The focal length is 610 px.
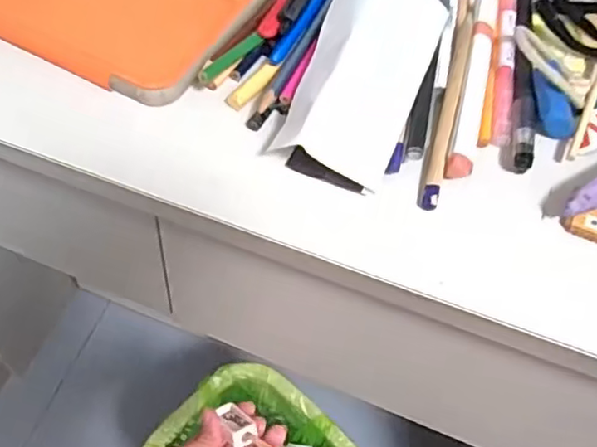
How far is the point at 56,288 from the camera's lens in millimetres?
997

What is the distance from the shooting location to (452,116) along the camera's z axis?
0.340 m

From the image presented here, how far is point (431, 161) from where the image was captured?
0.330 metres

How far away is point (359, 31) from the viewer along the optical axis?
321 mm

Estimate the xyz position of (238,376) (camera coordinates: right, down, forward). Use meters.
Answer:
(-0.079, 0.192, 0.751)

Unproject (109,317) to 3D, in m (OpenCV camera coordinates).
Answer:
(-0.337, 0.166, 1.027)

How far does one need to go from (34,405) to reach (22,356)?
0.088 m

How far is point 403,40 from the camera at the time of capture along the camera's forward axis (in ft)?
1.087

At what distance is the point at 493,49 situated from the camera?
374mm

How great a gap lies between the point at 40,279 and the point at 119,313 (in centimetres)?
14.8

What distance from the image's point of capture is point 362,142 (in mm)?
314

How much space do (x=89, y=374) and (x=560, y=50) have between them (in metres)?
0.877

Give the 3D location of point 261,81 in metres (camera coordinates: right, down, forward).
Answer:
(-0.024, -0.078, 0.349)

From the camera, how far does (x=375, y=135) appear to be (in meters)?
0.319

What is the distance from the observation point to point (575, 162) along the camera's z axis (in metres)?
0.343
